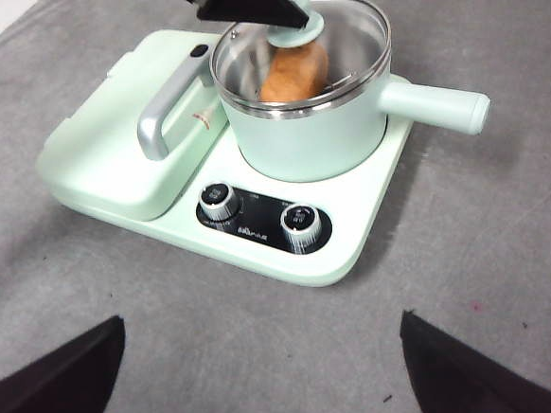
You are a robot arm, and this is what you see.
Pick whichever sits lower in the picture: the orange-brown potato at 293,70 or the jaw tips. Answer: the jaw tips
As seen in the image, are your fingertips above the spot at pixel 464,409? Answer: yes
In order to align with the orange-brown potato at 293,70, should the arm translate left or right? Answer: right
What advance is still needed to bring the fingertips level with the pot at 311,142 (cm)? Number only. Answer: 25.6
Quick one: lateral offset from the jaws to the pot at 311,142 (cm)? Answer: right 4.1
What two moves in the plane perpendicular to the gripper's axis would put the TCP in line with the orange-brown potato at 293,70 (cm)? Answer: right 2.6, up 6.4
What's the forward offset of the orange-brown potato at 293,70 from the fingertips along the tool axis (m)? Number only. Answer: 0.290
